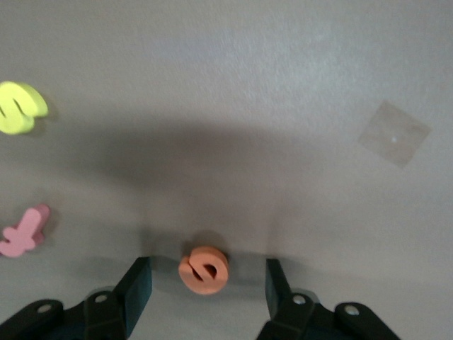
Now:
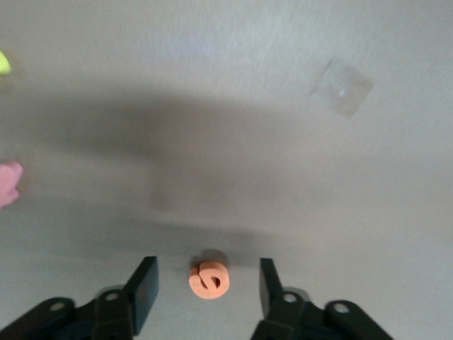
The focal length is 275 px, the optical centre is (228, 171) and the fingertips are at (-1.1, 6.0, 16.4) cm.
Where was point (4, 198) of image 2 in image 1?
[28, 242]
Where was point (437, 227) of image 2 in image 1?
out of view
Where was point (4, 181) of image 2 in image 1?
[30, 225]
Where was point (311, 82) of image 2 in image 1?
[359, 128]
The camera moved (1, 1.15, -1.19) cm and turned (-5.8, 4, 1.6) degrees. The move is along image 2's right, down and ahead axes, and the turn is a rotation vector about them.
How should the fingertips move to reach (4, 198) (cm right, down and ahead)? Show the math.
Match in image 1: (28, 242)
Lens distortion: small
Without the rotation = (28, 242) rotated by (5.8, -4, -1.6) degrees = (4, 222)
Shift in y = 222 - 198 = 24 px
Pixels from centre = 222 - 171 = 51 px
Depth = (focal length · move down - pixels from centre · move ahead) / shift = (275 · 1.15 - 51 · (-1.19)) / 24 = (316.25 - (-60.69)) / 24 = 376.94 / 24 = 15.7 cm
Right of the camera = (x - centre x) · depth / focal length = (4 - 228) · 15.7 / 275 = -12.8 cm
Down from the camera = (y - centre y) · depth / focal length = (198 - 171) · 15.7 / 275 = 1.5 cm
Offset = (right, down, depth) - fingertips = (-12.8, 1.5, 15.7) - (-1.1, 6.0, 16.4) = (-11.7, -4.5, -0.7) cm
Between the fingers? no
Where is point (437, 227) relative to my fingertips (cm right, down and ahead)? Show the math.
Match in image 1: out of view, so can't triangulate
Depth ≈ 18.6 cm
Right of the camera ≈ 14.4 cm
Down from the camera ≈ 3.9 cm
Offset = (right, down, depth) - fingertips = (14.4, 3.9, 18.6) - (-1.1, 6.0, 16.4) = (15.5, -2.1, 2.2) cm
Between the fingers? no
